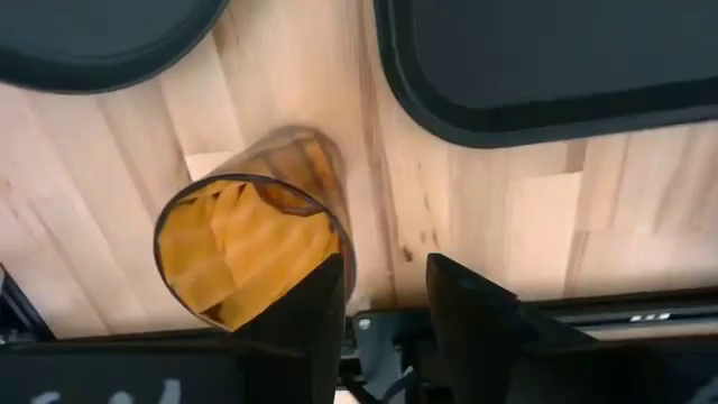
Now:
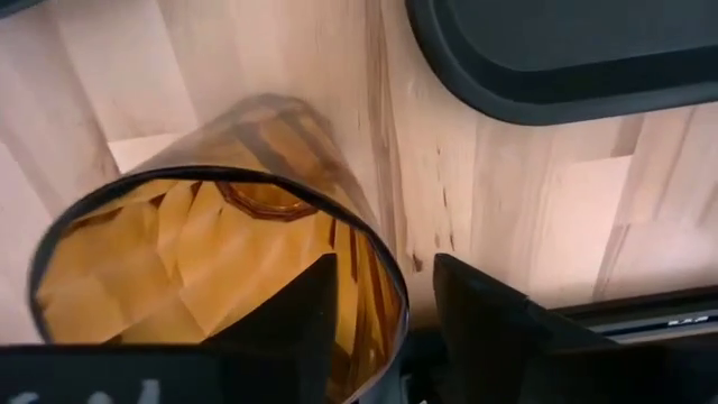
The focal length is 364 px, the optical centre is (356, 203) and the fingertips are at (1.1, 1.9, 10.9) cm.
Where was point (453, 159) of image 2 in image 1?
[431, 173]
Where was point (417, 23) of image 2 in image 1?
[388, 73]
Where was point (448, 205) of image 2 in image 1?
[429, 209]
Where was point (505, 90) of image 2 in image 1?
[462, 123]
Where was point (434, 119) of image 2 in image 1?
[414, 142]
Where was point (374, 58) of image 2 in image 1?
[366, 99]
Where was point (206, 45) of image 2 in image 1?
[251, 92]
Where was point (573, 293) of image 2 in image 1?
[545, 289]
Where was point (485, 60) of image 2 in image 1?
[445, 100]
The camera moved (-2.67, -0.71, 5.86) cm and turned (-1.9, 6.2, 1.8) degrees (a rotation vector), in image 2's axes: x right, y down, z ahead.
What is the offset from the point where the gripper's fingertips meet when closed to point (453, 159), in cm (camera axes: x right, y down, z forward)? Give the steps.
Same point in image 1: (431, 173)
Lens distortion: small
Without the rotation = (431, 173) rotated by (1.9, -6.2, -1.8) degrees = (390, 160)
Shift in x = 390 - 453 = -63 px
Pixels from centre = 390 - 356 = 34 px
Depth = (focal length · move right - pixels from centre · move ahead) / shift = (364 · (-2.67) - 34 · 5.86) / (-63) = (-971.88 - 199.24) / (-63) = -1171.12 / (-63) = 18.6 cm
Right of the camera = (x - centre x) · depth / focal length = (453 - 356) · 18.6 / 364 = 5.0 cm
Down from the camera = (y - centre y) · depth / focal length = (159 - 203) · 18.6 / 364 = -2.2 cm
Offset = (right, down, depth) - fingertips = (5.0, -2.2, 18.6) - (1.1, 1.9, 10.9) = (3.9, -4.1, 7.7) cm
Between the fingers? no
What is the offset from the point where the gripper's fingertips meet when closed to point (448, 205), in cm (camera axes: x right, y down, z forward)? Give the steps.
Same point in image 1: (429, 209)
Lens distortion: small
Without the rotation = (429, 209) rotated by (1.9, -6.2, -1.8) degrees = (389, 195)
Shift in x = 389 - 448 = -59 px
Pixels from centre = 389 - 356 = 33 px
Depth = (focal length · move right - pixels from centre · move ahead) / shift = (364 · (-2.67) - 33 · 5.86) / (-59) = (-971.88 - 193.38) / (-59) = -1165.26 / (-59) = 19.8 cm
Right of the camera = (x - centre x) · depth / focal length = (448 - 356) · 19.8 / 364 = 5.0 cm
Down from the camera = (y - centre y) · depth / focal length = (205 - 203) · 19.8 / 364 = 0.1 cm
Offset = (right, down, depth) - fingertips = (5.0, 0.1, 19.8) - (1.1, 1.9, 10.9) = (3.9, -1.8, 8.9) cm
Between the fingers? no
